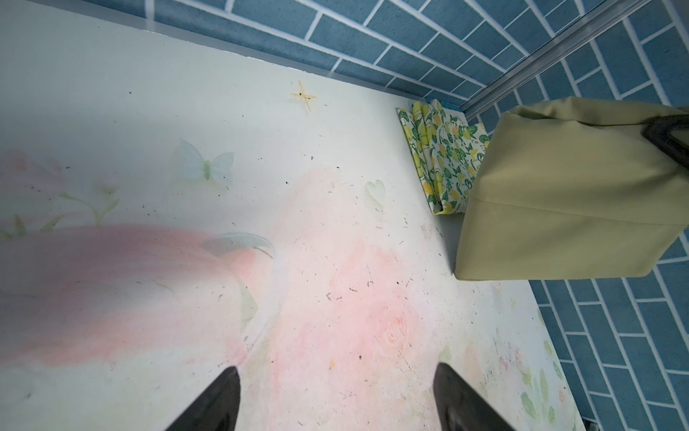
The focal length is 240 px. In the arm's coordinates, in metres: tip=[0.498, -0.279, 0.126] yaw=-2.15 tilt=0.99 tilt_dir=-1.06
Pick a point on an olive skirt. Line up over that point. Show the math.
Olive skirt: pixel (559, 194)
Where the gripper would land: (246, 354)
Offset right in the picture ≈ 0.270 m
Offset up in the picture ≈ 0.141 m
Picture right, in the arm's axes = (cos(yaw), sin(yaw)) = (cos(-2.15), sin(-2.15)) = (-0.547, -0.837)
Picture up, in the arm's axes = (-sin(yaw), cos(yaw)) = (0.837, -0.547)
Move = offset right * picture right + offset up * picture up = 0.270 * (-0.547, -0.837) + 0.141 * (0.837, -0.547) = (-0.030, -0.303) m
Goal = tip + move = (0.498, -0.279) + (-0.030, -0.303) = (0.468, -0.582) m
Length of the move = sqrt((-0.030)^2 + (-0.303)^2) = 0.304 m
Already lined up (within 0.02 m)? 0.304 >= 0.02, so no
